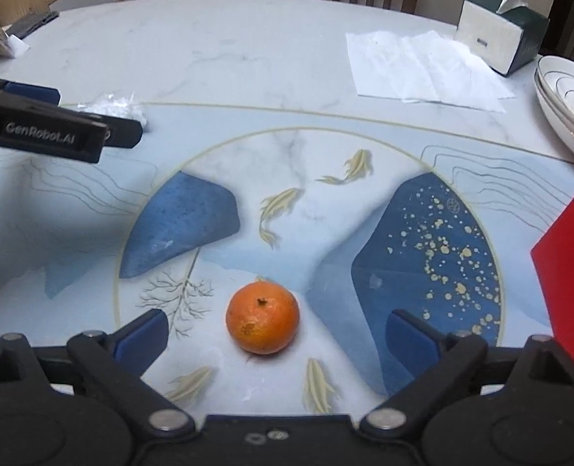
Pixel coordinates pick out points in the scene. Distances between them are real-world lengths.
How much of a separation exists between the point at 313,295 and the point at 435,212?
111mm

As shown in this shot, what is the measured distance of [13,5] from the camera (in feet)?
1.618

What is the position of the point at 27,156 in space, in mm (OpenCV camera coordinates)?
(-244, -71, 280)

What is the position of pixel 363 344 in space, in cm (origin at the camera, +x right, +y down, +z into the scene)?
(4.2, 6.2, 19.5)

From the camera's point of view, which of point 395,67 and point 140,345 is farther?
point 395,67

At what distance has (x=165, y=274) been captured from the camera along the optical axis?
0.217 meters

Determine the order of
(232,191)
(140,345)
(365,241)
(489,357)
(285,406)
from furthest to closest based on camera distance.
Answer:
(232,191) > (365,241) > (285,406) > (140,345) > (489,357)

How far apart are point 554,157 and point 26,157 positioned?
0.518 metres

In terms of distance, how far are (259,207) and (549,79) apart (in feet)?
1.158

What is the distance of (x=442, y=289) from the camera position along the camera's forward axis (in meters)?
0.216

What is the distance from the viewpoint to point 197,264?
0.222m

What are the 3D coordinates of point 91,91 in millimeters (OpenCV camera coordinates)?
(-211, -152, 338)

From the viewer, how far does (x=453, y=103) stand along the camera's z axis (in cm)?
33.1

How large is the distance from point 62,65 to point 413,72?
1.417ft

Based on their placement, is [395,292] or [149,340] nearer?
[149,340]

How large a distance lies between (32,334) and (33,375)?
6.63 inches

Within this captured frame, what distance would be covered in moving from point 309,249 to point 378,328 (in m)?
0.065

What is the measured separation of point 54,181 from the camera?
262 mm

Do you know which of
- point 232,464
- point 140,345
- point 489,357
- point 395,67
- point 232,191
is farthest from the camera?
point 395,67

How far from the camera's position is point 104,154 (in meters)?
0.280

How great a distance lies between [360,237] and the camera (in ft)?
0.777

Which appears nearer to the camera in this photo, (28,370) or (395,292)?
(28,370)

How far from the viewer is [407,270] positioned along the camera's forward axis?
223 millimetres
